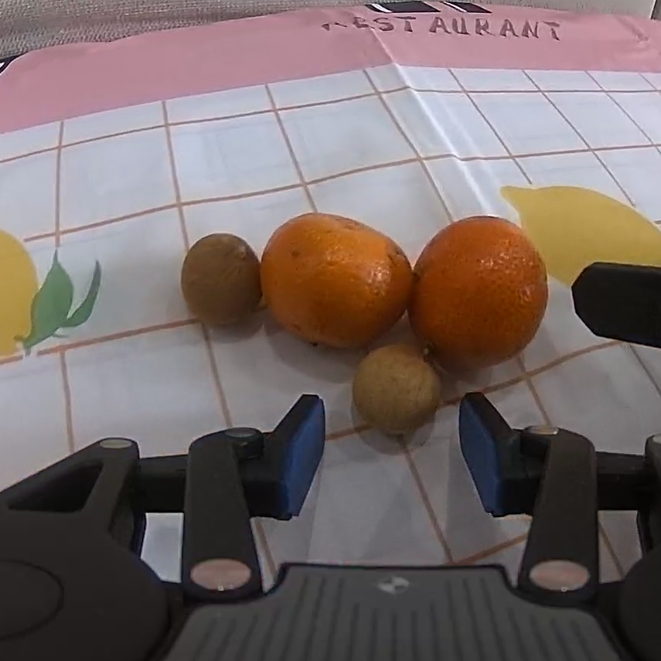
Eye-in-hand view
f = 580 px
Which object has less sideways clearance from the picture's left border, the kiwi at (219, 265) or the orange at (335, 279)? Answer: the kiwi
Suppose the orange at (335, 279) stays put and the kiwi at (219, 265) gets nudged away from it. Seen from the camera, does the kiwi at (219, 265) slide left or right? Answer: left
